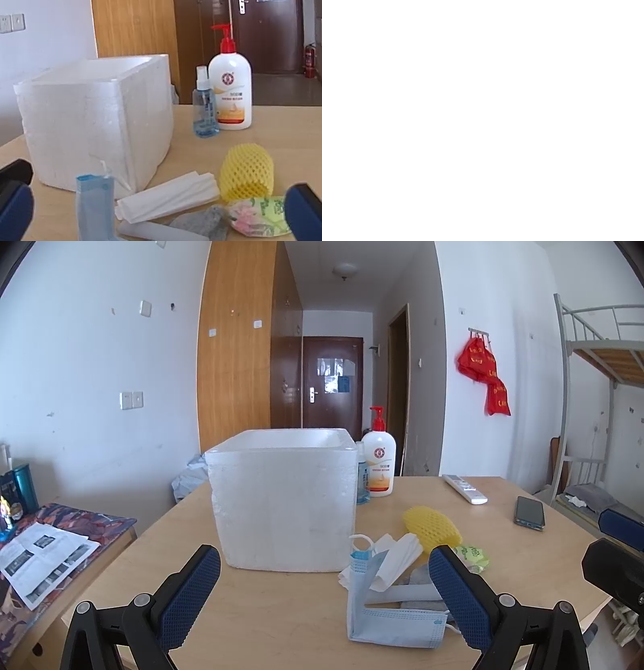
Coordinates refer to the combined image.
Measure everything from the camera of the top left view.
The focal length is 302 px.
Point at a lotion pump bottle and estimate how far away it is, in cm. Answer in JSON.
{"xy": [229, 88], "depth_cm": 54.1}
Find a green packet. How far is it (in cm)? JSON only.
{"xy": [256, 216], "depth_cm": 29.5}
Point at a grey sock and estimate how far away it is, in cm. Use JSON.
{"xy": [214, 225], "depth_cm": 28.8}
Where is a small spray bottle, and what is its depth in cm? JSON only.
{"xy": [205, 110], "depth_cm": 54.0}
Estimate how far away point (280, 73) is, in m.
4.04
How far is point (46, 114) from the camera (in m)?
0.38
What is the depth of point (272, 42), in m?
3.96
